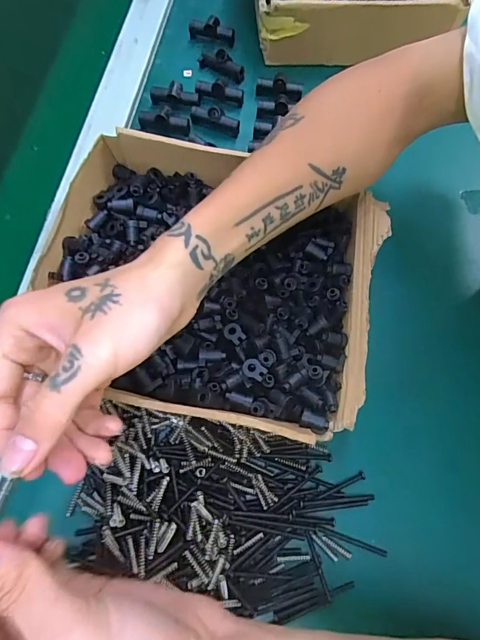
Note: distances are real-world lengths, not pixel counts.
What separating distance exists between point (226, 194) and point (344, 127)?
93 millimetres

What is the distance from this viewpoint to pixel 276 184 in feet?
0.800

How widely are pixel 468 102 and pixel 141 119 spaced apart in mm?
297

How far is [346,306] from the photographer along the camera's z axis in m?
0.300

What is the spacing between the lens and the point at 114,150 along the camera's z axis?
1.116ft

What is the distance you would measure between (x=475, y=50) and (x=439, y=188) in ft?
0.538

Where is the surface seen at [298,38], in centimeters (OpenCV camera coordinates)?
(6.5, -29.4, 39.4)

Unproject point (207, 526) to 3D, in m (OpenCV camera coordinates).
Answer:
(-0.019, 0.141, 0.282)

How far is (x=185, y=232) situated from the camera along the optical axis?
0.220 metres

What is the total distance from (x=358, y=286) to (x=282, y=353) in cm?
7.9

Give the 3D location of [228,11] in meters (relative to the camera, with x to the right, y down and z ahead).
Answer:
(-0.009, -0.358, 0.442)

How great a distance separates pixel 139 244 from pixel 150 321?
0.491ft

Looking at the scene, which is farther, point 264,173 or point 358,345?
point 358,345

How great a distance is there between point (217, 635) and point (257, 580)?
0.375 ft

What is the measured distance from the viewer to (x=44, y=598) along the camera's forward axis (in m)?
0.158

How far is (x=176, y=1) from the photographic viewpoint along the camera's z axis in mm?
469

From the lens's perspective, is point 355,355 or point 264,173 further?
point 355,355

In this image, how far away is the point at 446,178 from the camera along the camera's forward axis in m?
0.379

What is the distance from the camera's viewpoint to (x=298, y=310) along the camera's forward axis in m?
0.307

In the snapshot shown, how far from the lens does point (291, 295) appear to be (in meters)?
0.312
